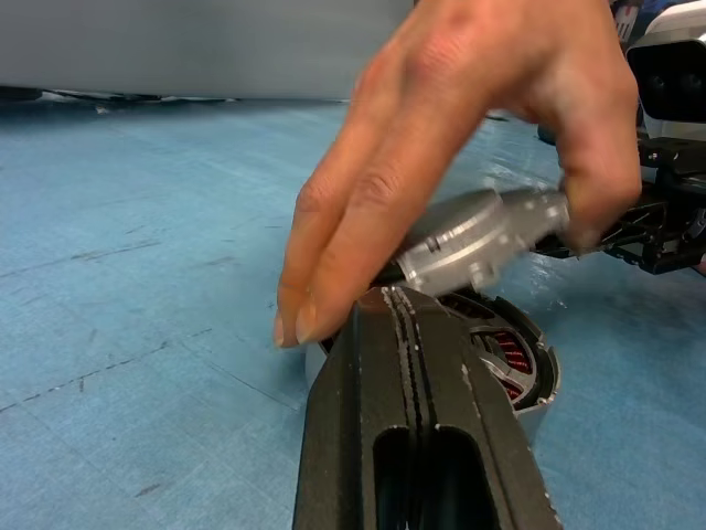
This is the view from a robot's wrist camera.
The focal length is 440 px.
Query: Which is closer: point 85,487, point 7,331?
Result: point 85,487
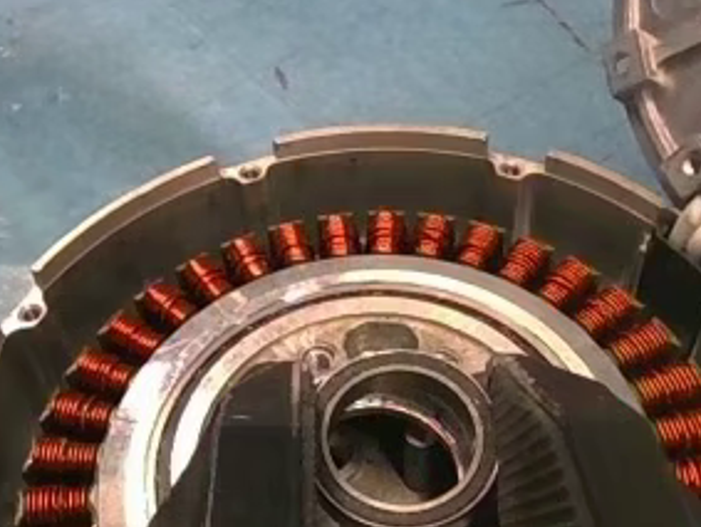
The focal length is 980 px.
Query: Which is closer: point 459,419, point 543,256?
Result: point 459,419
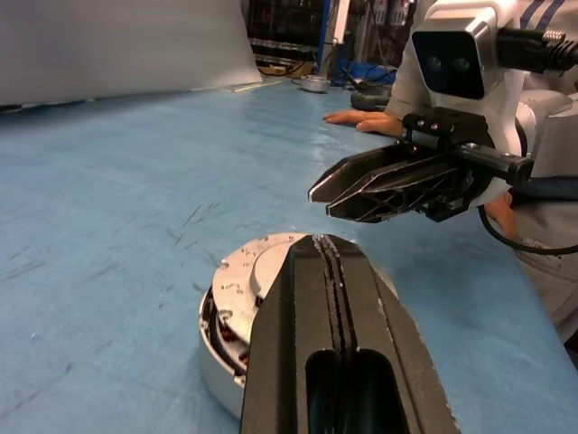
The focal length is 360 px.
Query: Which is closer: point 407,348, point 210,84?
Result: point 407,348
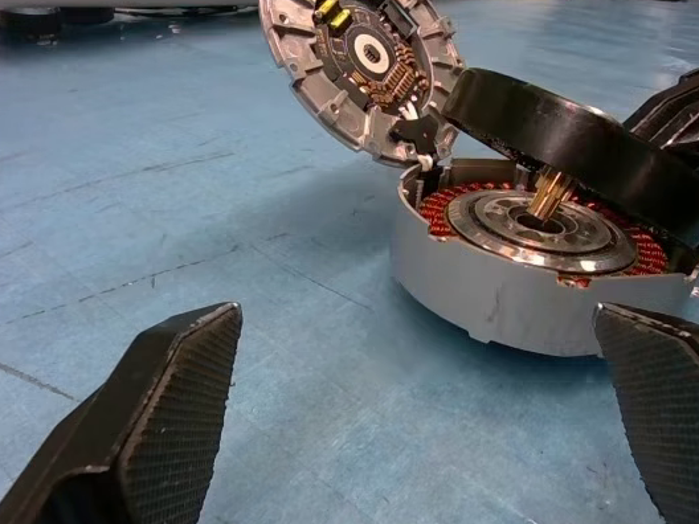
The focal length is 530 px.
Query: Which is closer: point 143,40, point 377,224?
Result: point 377,224
